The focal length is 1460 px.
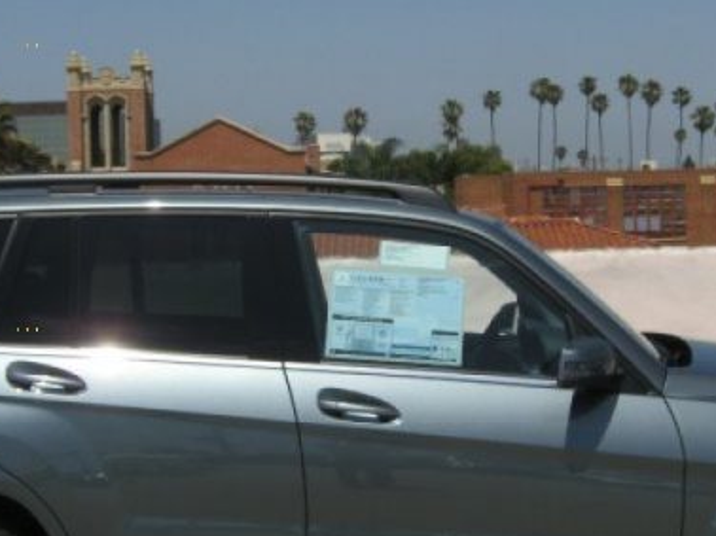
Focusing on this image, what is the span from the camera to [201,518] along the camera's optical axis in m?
4.62

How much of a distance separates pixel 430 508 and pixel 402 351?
52 cm

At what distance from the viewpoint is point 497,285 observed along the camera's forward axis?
5.16m

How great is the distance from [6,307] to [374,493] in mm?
1355

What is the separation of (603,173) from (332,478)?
66763 mm

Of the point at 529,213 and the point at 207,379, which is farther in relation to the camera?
the point at 529,213

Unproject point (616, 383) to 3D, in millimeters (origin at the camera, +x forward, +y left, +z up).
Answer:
(4670, -830, -371)

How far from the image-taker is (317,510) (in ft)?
15.1

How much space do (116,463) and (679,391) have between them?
181 cm

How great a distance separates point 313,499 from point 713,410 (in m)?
1.31

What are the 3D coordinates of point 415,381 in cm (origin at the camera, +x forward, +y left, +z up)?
(467, -19, -36)

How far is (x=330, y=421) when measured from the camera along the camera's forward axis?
15.1ft

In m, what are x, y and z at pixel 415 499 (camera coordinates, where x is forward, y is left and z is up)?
(4.59, -0.18, -0.73)

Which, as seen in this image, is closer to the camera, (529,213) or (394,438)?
(394,438)

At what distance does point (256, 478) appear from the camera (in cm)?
459

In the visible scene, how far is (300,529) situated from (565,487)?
85 centimetres

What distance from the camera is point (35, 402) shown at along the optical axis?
4.65m

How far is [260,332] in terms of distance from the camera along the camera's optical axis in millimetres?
4739

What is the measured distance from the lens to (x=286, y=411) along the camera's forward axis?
461cm

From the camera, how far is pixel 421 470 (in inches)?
180
